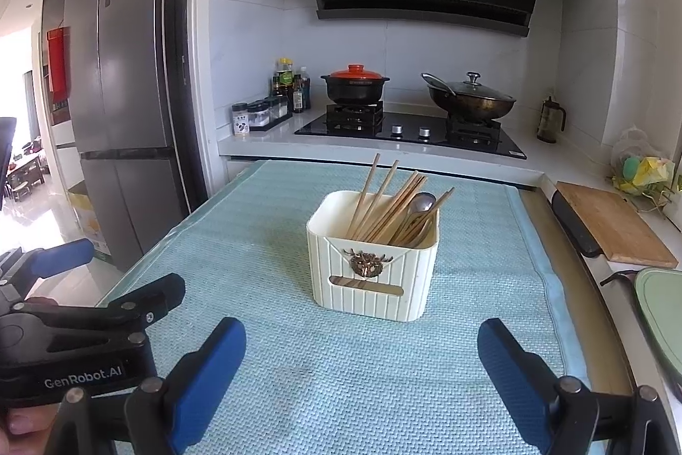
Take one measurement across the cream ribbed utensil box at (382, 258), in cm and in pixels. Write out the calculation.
Physical size: about 15.3 cm
Edges: (308, 243), (432, 268)
Size in the image = sqrt((432 - 308)^2 + (268 - 243)^2) = 126 px
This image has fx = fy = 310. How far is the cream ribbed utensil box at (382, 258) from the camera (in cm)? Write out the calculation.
Distance from the camera = focal length * physical size / size in the image = 310 * 15.3 / 126 = 37.6 cm
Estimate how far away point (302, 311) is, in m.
0.427
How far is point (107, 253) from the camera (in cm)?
148.3
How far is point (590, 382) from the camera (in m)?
0.296
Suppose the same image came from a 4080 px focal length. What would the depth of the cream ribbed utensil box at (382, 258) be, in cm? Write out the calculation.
Distance from the camera = focal length * physical size / size in the image = 4080 * 15.3 / 126 = 495.4 cm
